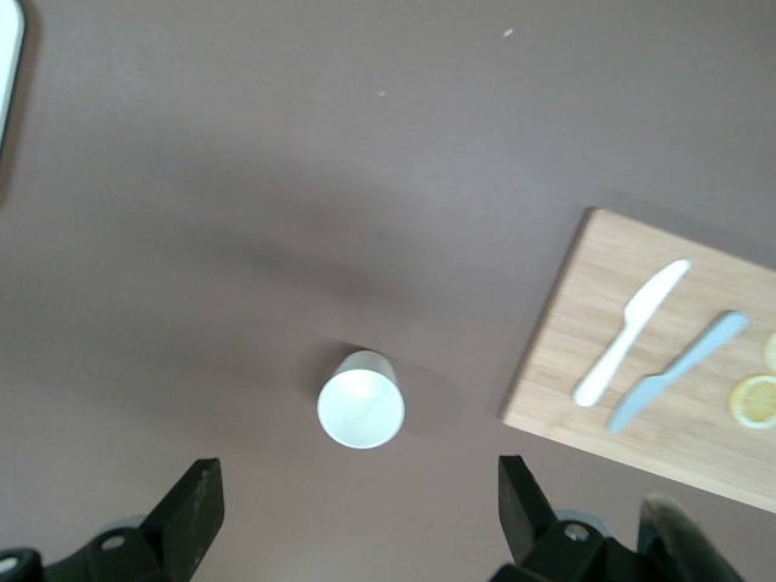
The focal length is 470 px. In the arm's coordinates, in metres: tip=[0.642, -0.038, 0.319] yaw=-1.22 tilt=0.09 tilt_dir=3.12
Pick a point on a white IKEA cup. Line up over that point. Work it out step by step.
White IKEA cup: pixel (359, 403)
Where the gripper would land: (387, 287)
Error right in the picture ~ -0.031 m
Error up in the picture ~ -0.122 m
Picture right, in the arm's axes = (cos(yaw), sin(yaw)) = (cos(-1.22), sin(-1.22)) = (0.344, -0.939)
Picture up, in the arm's axes = (-sin(yaw), cos(yaw)) = (0.939, 0.344)
Move = error right * picture right + error up * picture up = -0.031 * (0.344, -0.939) + (-0.122) * (0.939, 0.344) = (-0.125, -0.013) m
Goal = tip + move = (0.642, -0.038) + (-0.125, -0.013) = (0.517, -0.051) m
Length of the move = sqrt((-0.125)**2 + (-0.013)**2) = 0.126 m
Lined up to begin with (within 0.02 m)? 0.126 >= 0.02, so no
